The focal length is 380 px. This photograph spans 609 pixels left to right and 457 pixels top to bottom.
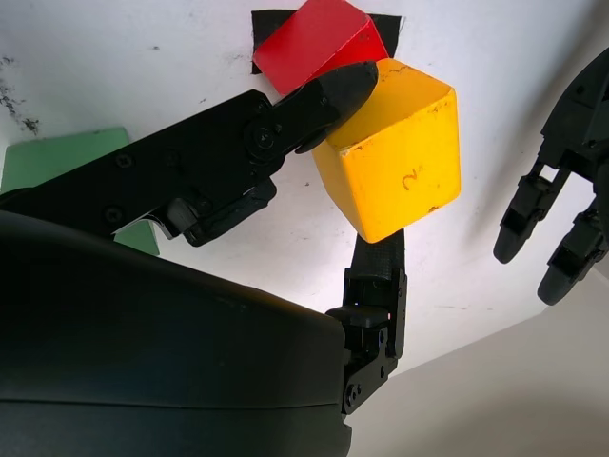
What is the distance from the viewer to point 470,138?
0.306 meters

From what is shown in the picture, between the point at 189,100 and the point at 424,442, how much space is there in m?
0.791

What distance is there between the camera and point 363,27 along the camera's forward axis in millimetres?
147

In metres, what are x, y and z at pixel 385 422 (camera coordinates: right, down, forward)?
(0.142, 0.372, 0.719)

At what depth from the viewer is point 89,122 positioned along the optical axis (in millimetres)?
175

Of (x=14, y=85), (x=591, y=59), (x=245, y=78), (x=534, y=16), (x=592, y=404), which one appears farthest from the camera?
(x=592, y=404)

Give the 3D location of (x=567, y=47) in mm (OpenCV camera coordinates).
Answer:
(192, -137, 278)

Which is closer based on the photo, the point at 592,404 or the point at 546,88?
the point at 546,88

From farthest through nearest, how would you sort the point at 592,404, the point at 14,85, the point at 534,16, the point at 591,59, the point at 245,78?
the point at 592,404, the point at 591,59, the point at 534,16, the point at 245,78, the point at 14,85

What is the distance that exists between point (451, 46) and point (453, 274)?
32.7 cm

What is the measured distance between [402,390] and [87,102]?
2.413 ft

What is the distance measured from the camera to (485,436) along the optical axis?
2.560ft

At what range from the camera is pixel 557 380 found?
846 mm

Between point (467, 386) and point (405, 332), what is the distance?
12.89 inches

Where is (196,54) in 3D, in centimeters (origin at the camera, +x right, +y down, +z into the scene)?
(-5.4, -8.2, 17.4)

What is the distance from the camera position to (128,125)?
0.184 m

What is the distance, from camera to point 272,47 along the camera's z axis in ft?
0.579

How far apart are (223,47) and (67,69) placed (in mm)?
67

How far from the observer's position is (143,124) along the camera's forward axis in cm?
18.6

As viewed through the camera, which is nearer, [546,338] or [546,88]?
[546,88]

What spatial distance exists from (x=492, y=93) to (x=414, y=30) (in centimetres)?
10.2

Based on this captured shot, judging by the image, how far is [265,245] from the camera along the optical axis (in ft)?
0.953
